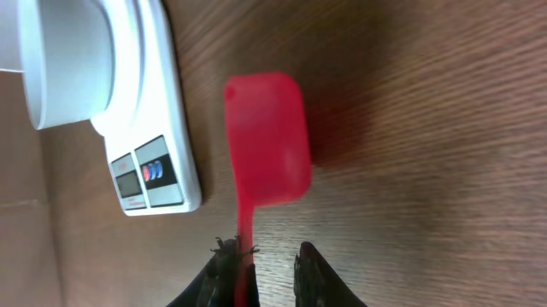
<question>From where the fingers are now, what move reaches the red plastic scoop? Give all three directions. Answer in a sentence.</question>
<answer>The hand-frame displacement from the fingertips to the red plastic scoop is 0.1 in to the right, 0.9 in up and 0.8 in forward.</answer>
<question>Looking at the image, is the scale seen at column 139, row 123 situated on the gripper's left or right? Answer in a sentence.</question>
<answer>Relative to the gripper, the scale seen at column 139, row 123 is on the left.</answer>
<question>how far ahead of the gripper tips is the scale seen at column 139, row 123 along its axis
Answer in a sentence.</question>
<answer>To be level with the scale seen at column 139, row 123, the gripper must still advance 6.0 in.</answer>
